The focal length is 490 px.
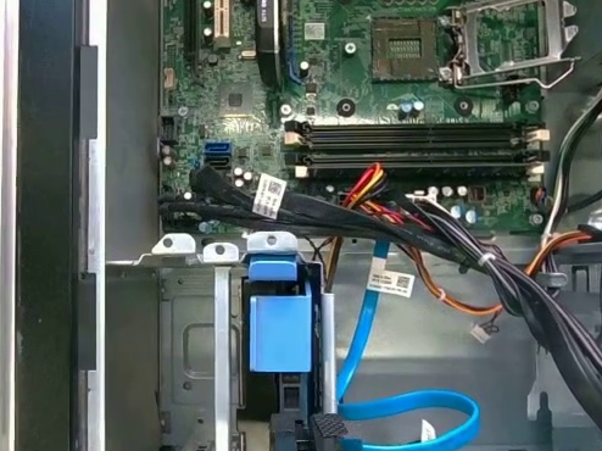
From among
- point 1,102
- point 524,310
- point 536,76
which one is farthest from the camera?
point 1,102

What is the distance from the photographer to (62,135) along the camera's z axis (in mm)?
152

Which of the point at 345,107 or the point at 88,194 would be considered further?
the point at 345,107

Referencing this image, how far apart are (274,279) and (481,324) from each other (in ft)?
0.668

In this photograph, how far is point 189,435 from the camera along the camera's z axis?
12.12 inches

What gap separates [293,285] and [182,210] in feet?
0.390

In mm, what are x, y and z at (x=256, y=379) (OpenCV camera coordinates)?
(-16, 55, 168)

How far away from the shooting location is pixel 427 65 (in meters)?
0.320

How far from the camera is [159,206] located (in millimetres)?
295

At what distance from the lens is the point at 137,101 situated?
0.257 meters

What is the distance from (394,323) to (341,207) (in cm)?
12.2

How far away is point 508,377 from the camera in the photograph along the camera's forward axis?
32.0 cm

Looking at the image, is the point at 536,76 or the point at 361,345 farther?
the point at 536,76

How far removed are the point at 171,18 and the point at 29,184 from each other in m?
0.211

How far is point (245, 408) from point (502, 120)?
0.819ft

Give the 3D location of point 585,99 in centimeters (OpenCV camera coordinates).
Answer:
(18.5, -8.2, 32.9)

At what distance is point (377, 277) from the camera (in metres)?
0.269

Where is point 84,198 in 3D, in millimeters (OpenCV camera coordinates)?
(-71, -9, 156)

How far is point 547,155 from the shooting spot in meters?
0.298

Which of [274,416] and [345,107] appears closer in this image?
[274,416]

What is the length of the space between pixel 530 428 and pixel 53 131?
0.327 m

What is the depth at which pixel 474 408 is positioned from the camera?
183 millimetres

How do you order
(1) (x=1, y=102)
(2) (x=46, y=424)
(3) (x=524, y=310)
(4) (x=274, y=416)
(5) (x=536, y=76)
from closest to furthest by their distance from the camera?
(2) (x=46, y=424), (4) (x=274, y=416), (3) (x=524, y=310), (5) (x=536, y=76), (1) (x=1, y=102)
